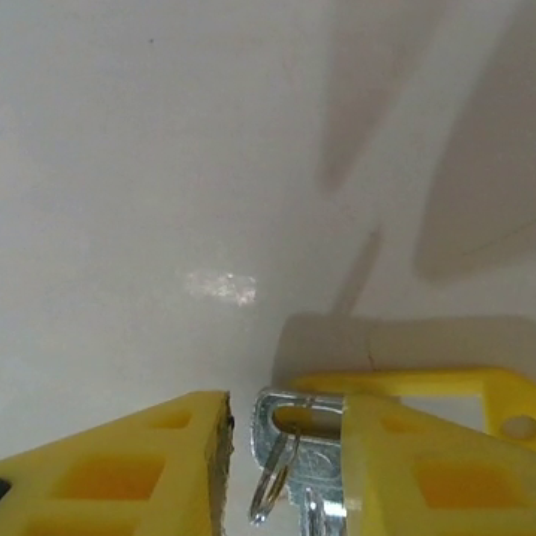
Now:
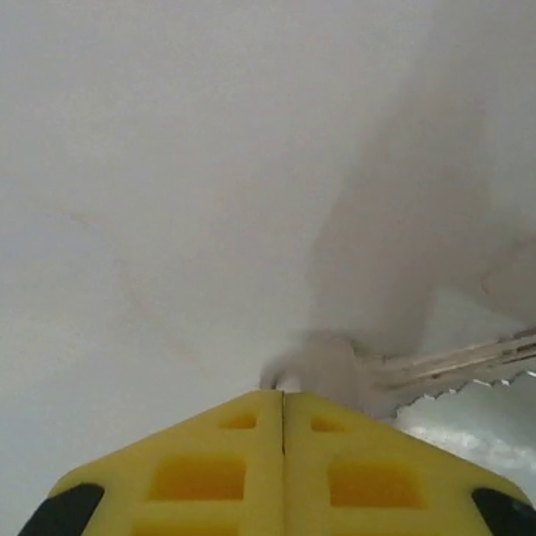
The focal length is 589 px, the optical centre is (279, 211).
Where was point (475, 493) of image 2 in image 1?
on the gripper
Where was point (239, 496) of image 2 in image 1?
on the gripper
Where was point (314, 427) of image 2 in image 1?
on the gripper
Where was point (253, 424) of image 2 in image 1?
on the gripper
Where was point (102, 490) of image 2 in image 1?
on the gripper
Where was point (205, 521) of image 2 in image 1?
on the gripper
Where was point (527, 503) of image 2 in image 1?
on the gripper
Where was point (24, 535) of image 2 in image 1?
on the gripper
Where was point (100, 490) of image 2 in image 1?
on the gripper
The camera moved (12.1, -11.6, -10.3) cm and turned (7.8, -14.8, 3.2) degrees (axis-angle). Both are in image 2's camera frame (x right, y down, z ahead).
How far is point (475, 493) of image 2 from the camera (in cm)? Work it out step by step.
Same point in image 1: it moves with the camera, so can't triangulate
Depth ≈ 6.2 cm
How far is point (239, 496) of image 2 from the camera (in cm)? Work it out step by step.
Same point in image 1: it moves with the camera, so can't triangulate
Depth ≈ 7.2 cm
